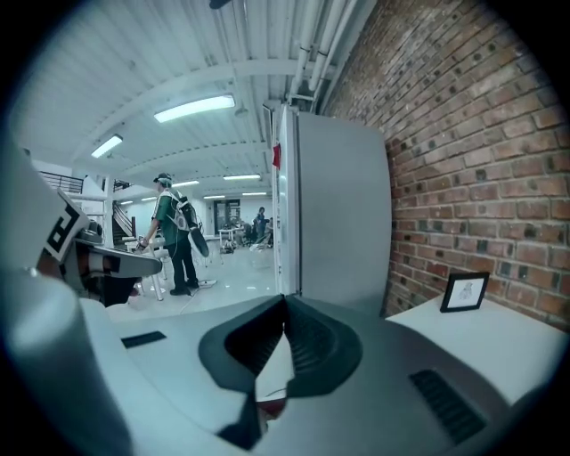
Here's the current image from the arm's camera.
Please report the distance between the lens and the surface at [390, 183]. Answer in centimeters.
Somewhere near 63.9 cm.
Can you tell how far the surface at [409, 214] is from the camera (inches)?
It's 21.1 in away.
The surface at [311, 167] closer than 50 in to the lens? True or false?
True
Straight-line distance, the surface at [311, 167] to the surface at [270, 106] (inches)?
I'd say 73.3 in.
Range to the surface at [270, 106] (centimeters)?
151.9 cm from the camera.
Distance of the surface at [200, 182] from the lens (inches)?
That's 142.1 in.
